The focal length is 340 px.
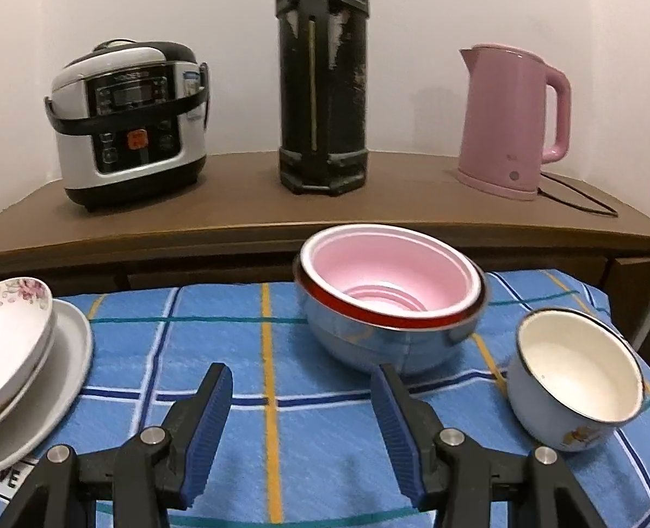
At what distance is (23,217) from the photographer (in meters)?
0.359

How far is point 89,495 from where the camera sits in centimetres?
5.3

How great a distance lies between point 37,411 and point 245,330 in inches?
6.53

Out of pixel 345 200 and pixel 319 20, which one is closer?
pixel 319 20

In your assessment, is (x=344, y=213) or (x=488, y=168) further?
(x=488, y=168)

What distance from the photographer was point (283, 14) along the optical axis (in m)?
0.307

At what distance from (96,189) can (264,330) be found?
10.57 inches

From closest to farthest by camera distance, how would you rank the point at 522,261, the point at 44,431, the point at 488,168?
the point at 44,431
the point at 522,261
the point at 488,168

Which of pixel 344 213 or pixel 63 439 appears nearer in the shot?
pixel 63 439

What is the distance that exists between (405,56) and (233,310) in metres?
0.627

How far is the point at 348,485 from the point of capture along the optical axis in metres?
0.140

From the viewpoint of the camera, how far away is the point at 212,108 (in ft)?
1.936

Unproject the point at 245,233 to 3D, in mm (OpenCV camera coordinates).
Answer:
(-72, -29, 299)

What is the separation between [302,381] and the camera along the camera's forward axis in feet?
0.655

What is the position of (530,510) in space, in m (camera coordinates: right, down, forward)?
(0.050, 0.055, 0.051)

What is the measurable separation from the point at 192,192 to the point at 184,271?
0.132m

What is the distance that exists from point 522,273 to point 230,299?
0.314 m

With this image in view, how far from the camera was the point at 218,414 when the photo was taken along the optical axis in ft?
0.315

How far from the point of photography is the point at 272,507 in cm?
12.6

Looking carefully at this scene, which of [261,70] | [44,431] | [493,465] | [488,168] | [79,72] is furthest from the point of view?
[261,70]

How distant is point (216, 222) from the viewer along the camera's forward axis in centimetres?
30.6

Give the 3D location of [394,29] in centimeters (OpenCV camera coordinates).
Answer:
(15.2, -48.7, 55.8)

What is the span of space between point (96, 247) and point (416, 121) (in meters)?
0.644
